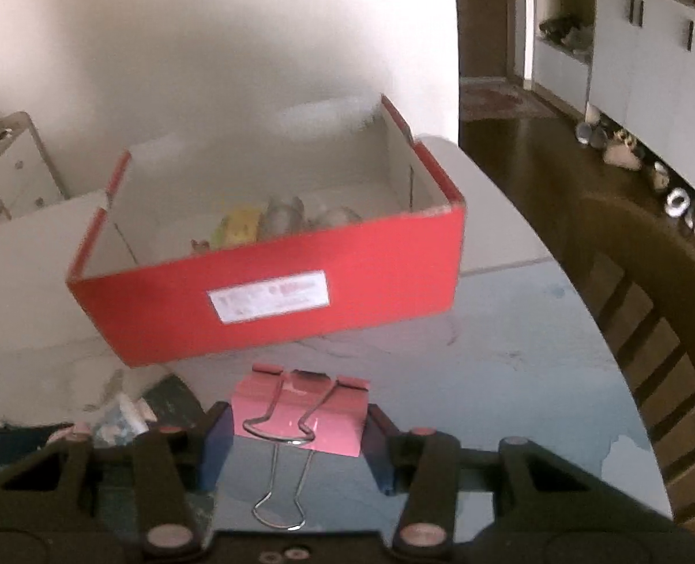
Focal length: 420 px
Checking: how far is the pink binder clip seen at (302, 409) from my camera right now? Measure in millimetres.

134

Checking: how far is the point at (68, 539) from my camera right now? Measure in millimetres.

43

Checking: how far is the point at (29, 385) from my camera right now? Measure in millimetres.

324

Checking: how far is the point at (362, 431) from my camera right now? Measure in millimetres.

130

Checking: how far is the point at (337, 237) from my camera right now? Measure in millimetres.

268

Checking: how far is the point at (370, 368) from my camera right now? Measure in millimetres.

319

